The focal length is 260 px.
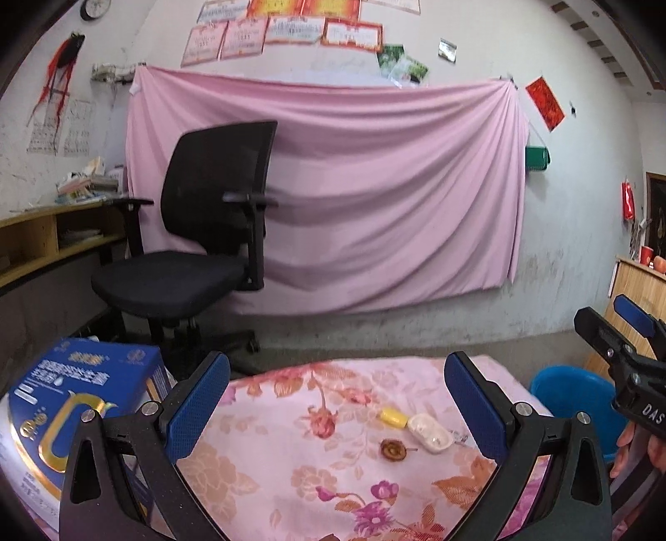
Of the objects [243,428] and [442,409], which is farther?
[442,409]

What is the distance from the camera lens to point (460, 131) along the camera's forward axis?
906 millimetres

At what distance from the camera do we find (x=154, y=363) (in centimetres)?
16.6

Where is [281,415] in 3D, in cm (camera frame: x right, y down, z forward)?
(-5.3, 13.7, 23.0)

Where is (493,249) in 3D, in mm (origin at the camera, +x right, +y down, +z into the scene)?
(772, -151, 1064)

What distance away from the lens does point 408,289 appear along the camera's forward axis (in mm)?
1088

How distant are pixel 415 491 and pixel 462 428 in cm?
11.4

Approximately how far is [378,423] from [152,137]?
1.194 meters

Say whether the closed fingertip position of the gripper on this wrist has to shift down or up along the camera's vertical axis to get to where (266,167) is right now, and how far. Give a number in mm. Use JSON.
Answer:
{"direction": "up", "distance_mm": 397}

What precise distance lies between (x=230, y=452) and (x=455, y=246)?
3.660 ft

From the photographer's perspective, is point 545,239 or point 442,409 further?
point 545,239

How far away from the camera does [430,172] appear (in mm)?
954

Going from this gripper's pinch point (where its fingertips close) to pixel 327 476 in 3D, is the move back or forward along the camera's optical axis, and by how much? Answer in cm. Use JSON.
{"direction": "forward", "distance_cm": 2.7}

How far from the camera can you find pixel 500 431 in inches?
2.15

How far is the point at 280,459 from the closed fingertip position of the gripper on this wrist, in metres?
0.124

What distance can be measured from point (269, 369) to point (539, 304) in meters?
1.689

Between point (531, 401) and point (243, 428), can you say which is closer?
point (243, 428)

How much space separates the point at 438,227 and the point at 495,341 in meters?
0.883

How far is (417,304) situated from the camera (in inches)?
46.81

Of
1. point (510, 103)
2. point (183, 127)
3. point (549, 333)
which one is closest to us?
point (183, 127)

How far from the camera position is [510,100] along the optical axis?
0.846 metres

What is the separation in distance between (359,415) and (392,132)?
39.58 inches

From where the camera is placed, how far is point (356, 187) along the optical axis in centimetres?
94.0

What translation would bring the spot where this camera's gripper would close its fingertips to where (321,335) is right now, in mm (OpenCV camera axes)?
(-58, 226, 1062)

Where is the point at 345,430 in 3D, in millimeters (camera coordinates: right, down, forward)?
(12, 147, 219)

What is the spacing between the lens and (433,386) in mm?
291

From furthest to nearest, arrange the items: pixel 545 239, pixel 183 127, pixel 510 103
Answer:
pixel 545 239 → pixel 510 103 → pixel 183 127
